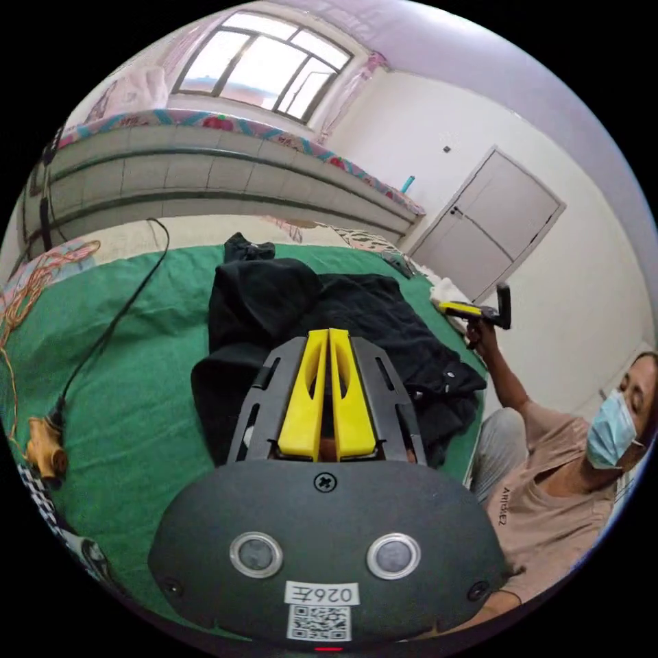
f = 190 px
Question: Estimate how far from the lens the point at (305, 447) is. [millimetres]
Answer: 62 mm

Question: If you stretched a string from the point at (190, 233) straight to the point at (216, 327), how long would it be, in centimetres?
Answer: 36.6 cm

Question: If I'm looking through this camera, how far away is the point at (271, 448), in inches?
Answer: 2.4 in

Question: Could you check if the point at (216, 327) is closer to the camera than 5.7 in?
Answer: nope

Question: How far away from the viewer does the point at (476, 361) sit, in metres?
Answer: 0.730 m

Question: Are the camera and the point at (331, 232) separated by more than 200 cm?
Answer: nope

